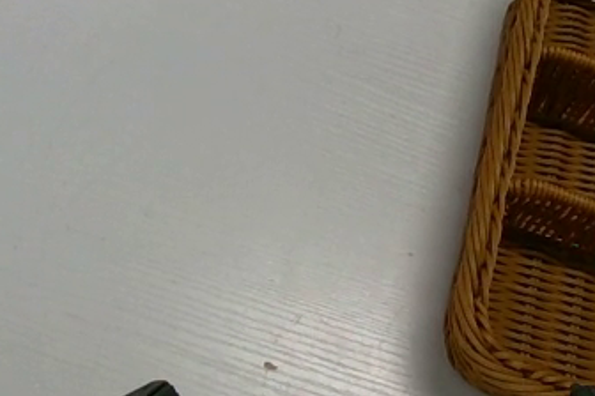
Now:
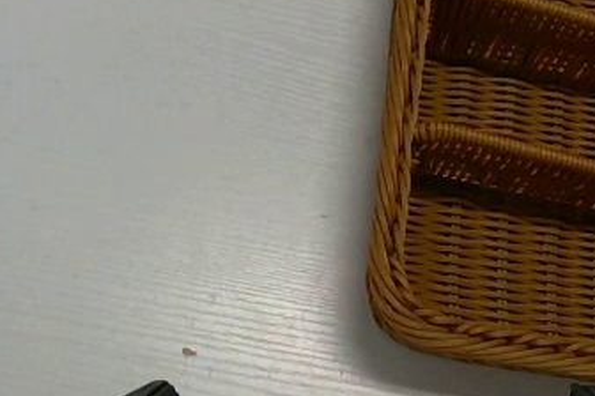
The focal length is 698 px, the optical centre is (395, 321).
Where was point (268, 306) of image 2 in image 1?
[348, 332]
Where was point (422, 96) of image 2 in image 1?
[518, 153]
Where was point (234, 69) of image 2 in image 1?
[343, 109]
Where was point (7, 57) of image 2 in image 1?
[141, 77]
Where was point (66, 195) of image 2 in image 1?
[177, 207]
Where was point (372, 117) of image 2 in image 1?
[465, 167]
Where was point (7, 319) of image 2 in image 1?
[109, 313]
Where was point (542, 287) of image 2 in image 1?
out of view
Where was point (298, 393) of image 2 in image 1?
out of view
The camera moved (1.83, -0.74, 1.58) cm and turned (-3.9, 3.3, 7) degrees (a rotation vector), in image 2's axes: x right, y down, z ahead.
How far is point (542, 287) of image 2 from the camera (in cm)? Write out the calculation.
Match in image 1: out of view, so can't triangulate
Estimated depth: about 38.6 cm
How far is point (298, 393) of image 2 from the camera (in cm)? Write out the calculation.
Match in image 1: out of view, so can't triangulate
Estimated depth: about 35.3 cm
